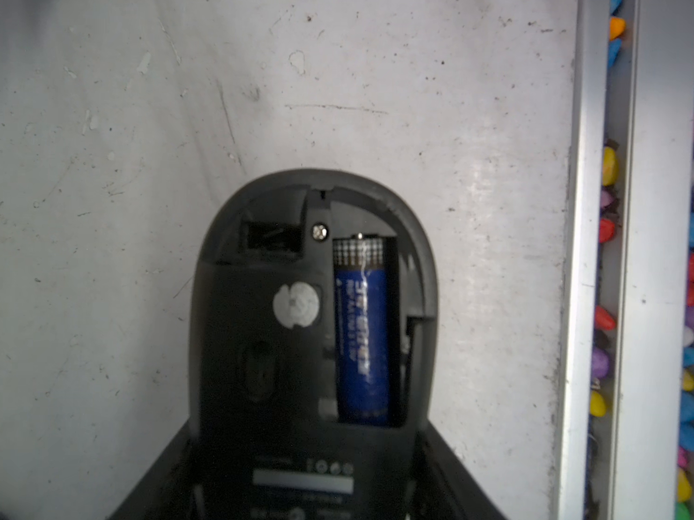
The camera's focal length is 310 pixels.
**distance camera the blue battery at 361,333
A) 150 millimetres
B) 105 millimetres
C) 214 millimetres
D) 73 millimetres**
D)

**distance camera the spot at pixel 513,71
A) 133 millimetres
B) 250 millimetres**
A)

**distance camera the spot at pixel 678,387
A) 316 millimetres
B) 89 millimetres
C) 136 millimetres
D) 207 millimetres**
C)

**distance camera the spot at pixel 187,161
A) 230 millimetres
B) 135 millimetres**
B)

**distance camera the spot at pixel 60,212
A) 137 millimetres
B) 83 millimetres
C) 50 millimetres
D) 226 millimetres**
A)

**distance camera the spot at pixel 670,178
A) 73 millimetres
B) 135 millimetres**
B)

